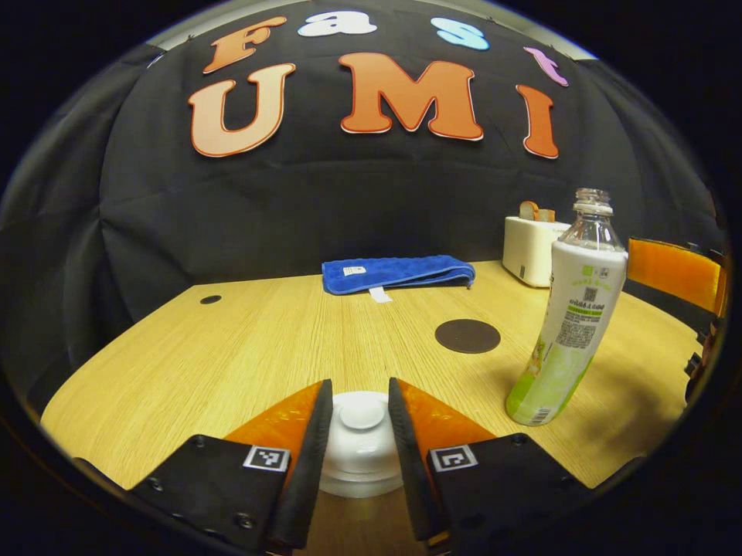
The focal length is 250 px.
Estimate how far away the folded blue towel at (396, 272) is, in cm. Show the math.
Real size ~ 34.7 cm
Edge pixels: (323, 278), (471, 267)
Size in pixels = sqrt((471 - 323)**2 + (278 - 267)**2) = 148 px
Depth = focal length * real size / size in pixels = 250 * 34.7 / 148 = 58.6 cm
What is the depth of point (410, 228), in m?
0.603
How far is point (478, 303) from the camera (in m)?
0.422
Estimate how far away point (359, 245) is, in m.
0.627
